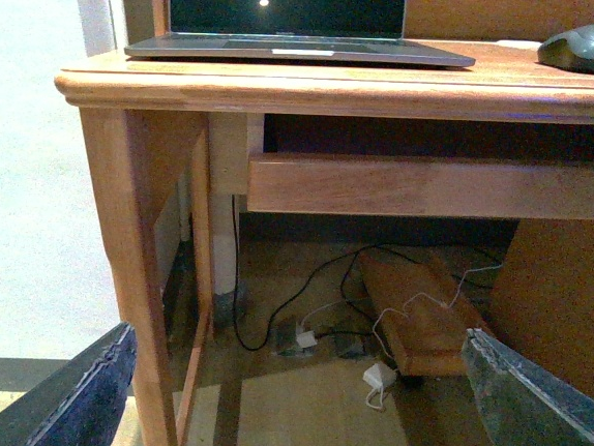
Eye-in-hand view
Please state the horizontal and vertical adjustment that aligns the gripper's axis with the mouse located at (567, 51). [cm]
26.9 centimeters to the right and 4.3 centimeters up
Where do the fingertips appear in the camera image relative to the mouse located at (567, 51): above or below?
below
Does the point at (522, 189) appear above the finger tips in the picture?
yes
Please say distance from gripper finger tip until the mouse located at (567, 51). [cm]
43.3 centimeters
